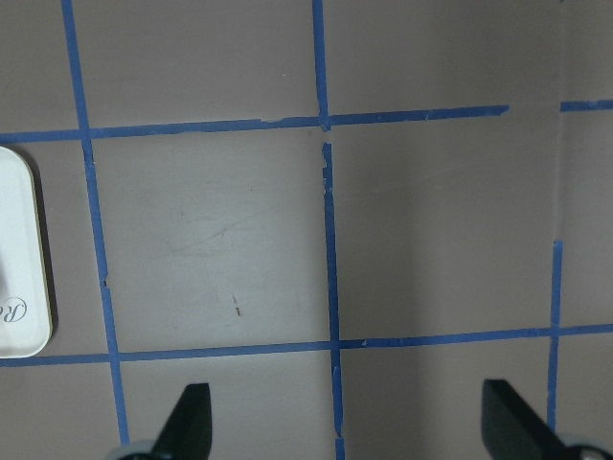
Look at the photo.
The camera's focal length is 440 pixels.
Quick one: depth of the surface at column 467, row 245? About 468 millimeters
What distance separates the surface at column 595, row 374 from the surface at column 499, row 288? About 153 millimeters
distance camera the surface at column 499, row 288 About 476 millimeters
